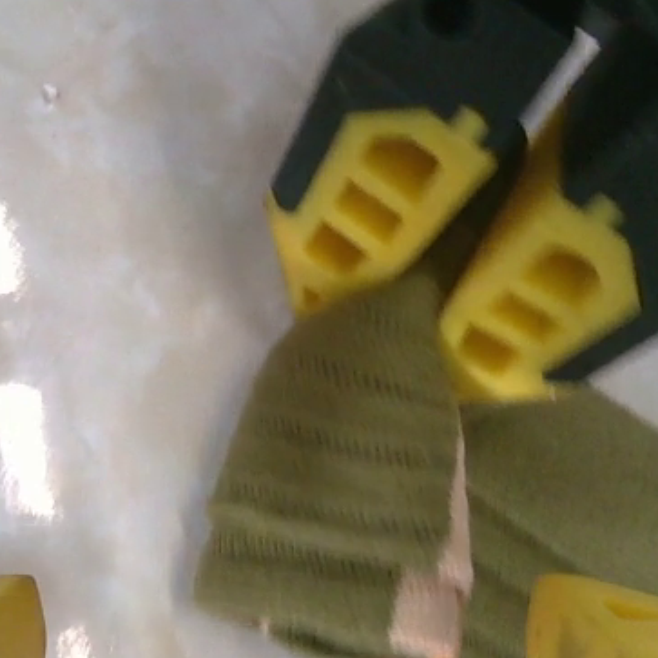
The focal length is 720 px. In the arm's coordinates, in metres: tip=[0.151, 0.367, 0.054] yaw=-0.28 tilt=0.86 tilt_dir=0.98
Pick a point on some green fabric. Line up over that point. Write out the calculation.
Green fabric: pixel (338, 483)
Where the gripper would land: (238, 612)
Gap right in the picture ≈ 0.012 m
Gap up in the picture ≈ 0.018 m
Picture right, in the arm's axes = (cos(yaw), sin(yaw)) = (cos(-0.28), sin(-0.28)) = (0.961, -0.276)
Picture up, in the arm's axes = (-sin(yaw), cos(yaw)) = (0.276, 0.961)
Move = gap right × picture right + gap up × picture up = 0.012 × (0.961, -0.276) + 0.018 × (0.276, 0.961) = (0.017, 0.014) m
New position = tip + move = (0.151, 0.367) + (0.017, 0.014) = (0.168, 0.381) m
Distance to move = √(0.017² + 0.014²) = 0.022 m
Lined up before the move (within 0.02 m)? 0.022 ≥ 0.02, so no
